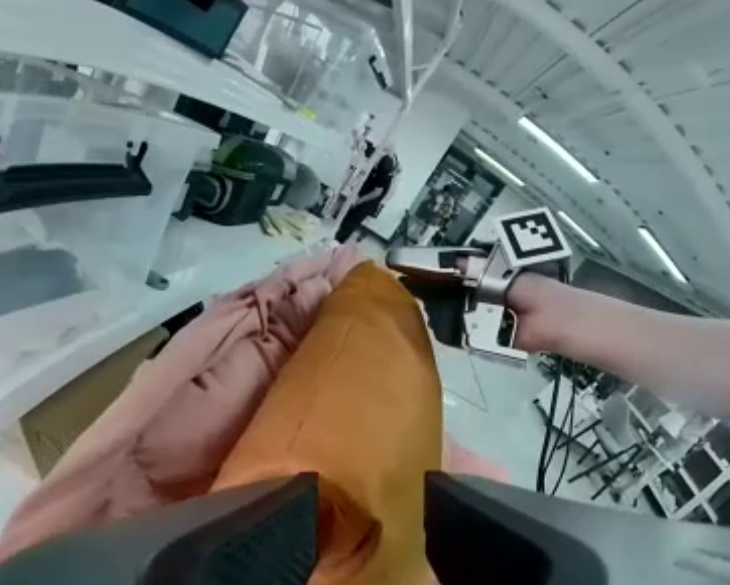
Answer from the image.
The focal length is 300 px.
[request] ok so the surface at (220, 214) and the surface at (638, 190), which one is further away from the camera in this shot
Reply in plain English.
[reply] When the surface at (220, 214) and the surface at (638, 190) are compared by camera distance, the farther is the surface at (638, 190).
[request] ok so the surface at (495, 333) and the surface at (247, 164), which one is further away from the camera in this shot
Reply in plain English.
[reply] Of the surface at (495, 333) and the surface at (247, 164), the one farther from the camera is the surface at (247, 164).
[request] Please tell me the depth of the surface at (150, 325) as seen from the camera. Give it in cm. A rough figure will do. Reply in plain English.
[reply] The surface at (150, 325) is at a depth of 44 cm.
